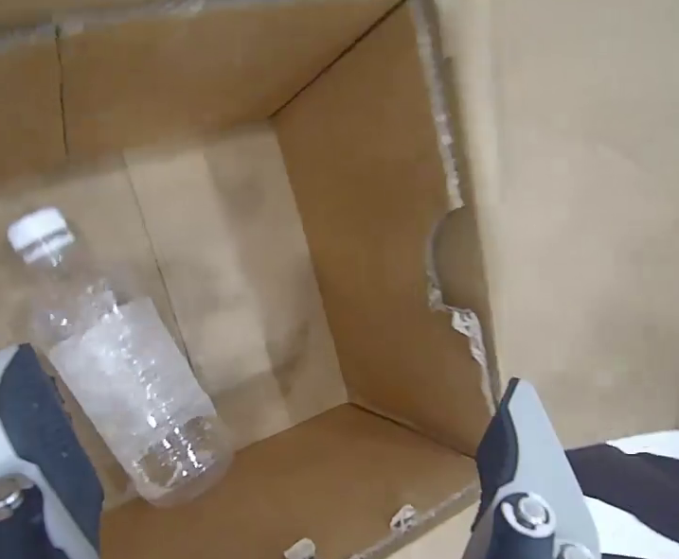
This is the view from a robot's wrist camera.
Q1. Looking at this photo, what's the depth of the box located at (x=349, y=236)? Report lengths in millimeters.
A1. 305

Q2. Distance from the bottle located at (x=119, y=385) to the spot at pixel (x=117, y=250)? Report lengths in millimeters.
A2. 91

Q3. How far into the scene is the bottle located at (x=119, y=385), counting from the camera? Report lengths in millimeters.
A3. 241

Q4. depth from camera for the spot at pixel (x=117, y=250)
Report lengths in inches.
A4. 11.1

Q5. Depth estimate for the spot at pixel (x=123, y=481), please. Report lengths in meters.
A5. 0.273

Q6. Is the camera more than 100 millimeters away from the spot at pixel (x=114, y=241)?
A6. Yes

